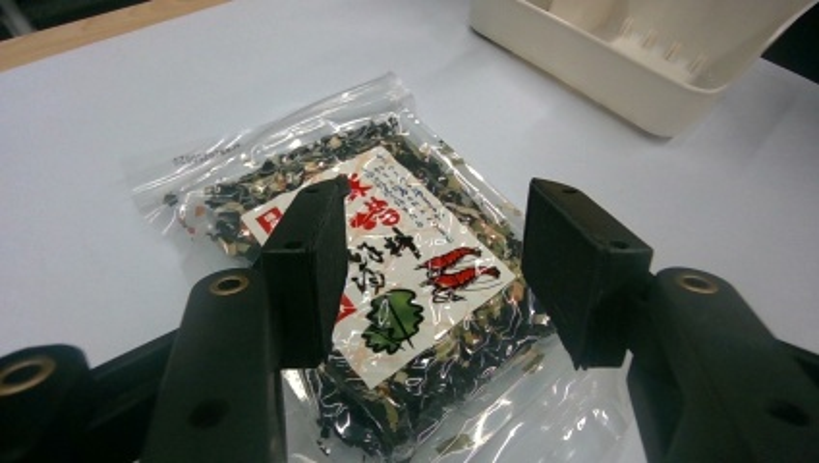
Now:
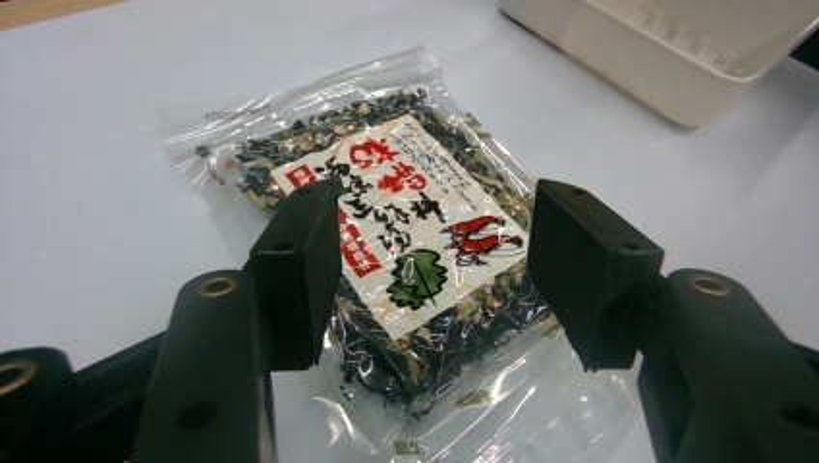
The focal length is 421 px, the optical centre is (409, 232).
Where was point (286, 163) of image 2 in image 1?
[257, 206]
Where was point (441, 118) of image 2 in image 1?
[413, 147]
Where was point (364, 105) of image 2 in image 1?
[334, 138]
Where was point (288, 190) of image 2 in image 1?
[259, 234]
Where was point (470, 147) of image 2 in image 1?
[443, 176]
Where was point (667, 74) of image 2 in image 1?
[638, 87]
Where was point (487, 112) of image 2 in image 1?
[460, 138]
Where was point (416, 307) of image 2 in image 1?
[392, 351]
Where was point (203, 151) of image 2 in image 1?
[172, 199]
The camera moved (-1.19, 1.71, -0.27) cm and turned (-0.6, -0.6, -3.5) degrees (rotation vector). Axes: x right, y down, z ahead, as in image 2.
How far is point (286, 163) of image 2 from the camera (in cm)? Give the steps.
Same point in image 1: (257, 206)
Lens distortion: small
Corrected for the turn = (257, 206) rotated by (0.6, 0.6, 3.5) degrees = (264, 193)
Shift in y = 193 - 163 = 30 px
Pixels from centre = 193 - 232 = -39 px
Depth = (focal length * move down - pixels from centre * move ahead) / shift = (421 * 1.71 - (-39) * (-0.27)) / 30 = (719.91 - 10.53) / 30 = 709.38 / 30 = 23.6 cm
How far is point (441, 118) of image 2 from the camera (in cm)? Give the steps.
Same point in image 1: (413, 147)
Lens distortion: small
Corrected for the turn = (413, 147) rotated by (0.6, 0.6, 3.5) degrees = (423, 143)
Shift in y = 143 - 118 = 25 px
Pixels from centre = 143 - 232 = -89 px
Depth = (focal length * move down - pixels from centre * move ahead) / shift = (421 * 1.71 - (-89) * (-0.27)) / 25 = (719.91 - 24.03) / 25 = 695.88 / 25 = 27.8 cm
